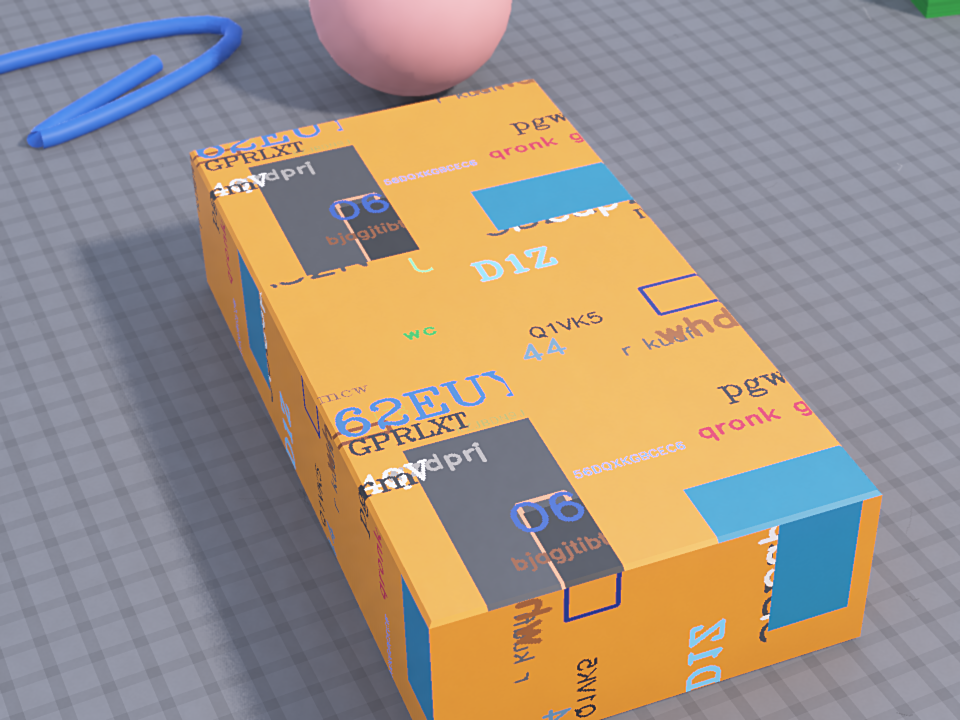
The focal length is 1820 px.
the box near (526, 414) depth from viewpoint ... 348mm.
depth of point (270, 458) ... 399mm.
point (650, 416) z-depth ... 347mm.
